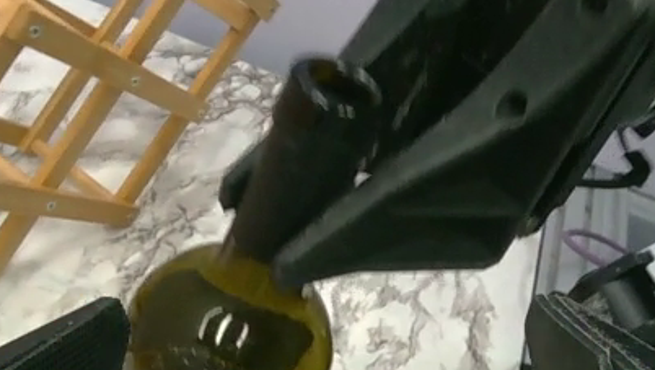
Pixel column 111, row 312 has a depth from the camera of 5.7 in.
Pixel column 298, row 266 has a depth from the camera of 7.9 in.
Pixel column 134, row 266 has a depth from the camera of 22.8 in.
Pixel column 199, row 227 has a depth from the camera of 24.5 in.
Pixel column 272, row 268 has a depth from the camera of 8.0 in.
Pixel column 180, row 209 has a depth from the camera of 24.8 in.
